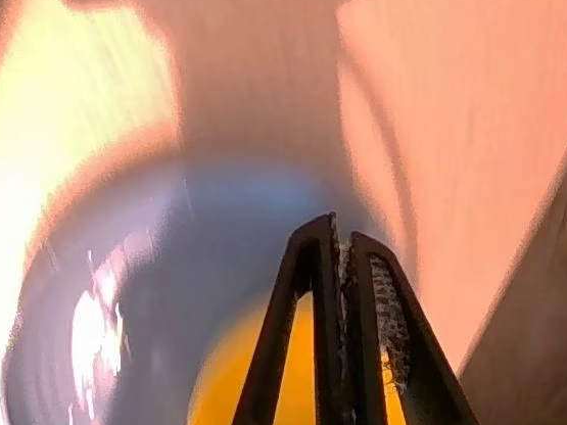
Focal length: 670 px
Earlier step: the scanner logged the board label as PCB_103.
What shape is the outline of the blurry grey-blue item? Round
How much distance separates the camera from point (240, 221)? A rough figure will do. 32 cm
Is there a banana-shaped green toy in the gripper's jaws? No, the jaws are not holding a green toy.
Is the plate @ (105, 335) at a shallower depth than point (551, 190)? yes
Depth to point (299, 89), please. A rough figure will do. 32 cm
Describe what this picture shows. A dark gripper reaches over a blurry, round grey-blue dish with something yellow-orange on it, on a pale pinkish-brown surface in bright light.
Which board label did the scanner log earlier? PCB_103
